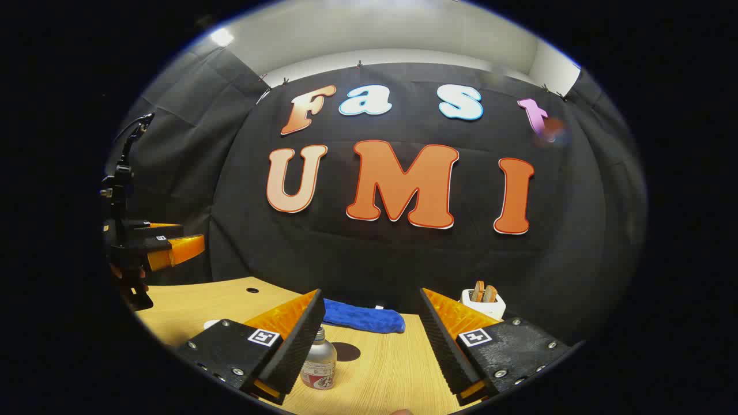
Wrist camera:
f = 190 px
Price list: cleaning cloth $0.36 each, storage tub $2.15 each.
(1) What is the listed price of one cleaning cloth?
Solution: $0.36 each
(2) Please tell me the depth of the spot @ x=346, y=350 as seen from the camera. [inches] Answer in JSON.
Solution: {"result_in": 12.6}
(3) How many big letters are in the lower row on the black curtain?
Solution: Three letters
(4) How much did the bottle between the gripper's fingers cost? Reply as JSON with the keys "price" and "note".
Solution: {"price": null, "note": "The photo doesn't show what the bottle cost, so I can't tell."}
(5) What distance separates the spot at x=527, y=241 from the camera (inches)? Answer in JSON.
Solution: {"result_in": 17.2}
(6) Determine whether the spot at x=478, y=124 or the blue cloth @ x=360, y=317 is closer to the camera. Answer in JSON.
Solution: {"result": "blue cloth @ x=360, y=317"}
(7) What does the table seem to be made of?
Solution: The table seems to be made of light-coloured wood.
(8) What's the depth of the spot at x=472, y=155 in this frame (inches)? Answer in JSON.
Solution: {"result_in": 20.7}
